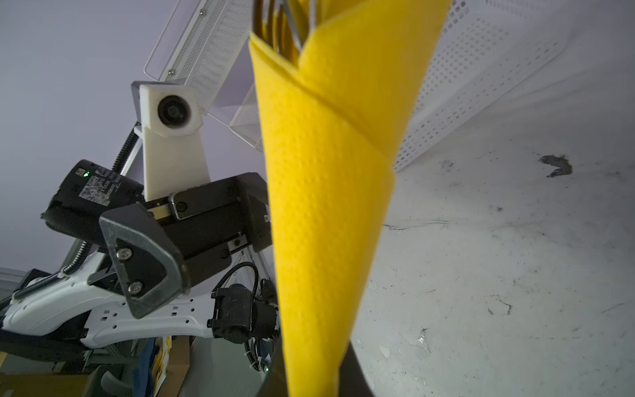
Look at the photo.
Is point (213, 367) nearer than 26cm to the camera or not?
No
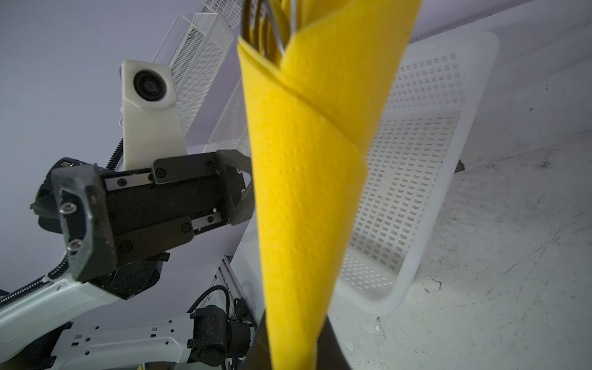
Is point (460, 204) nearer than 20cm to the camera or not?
No
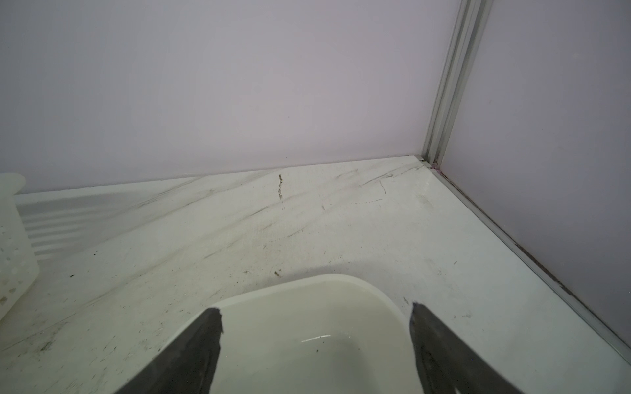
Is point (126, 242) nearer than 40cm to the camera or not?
Yes
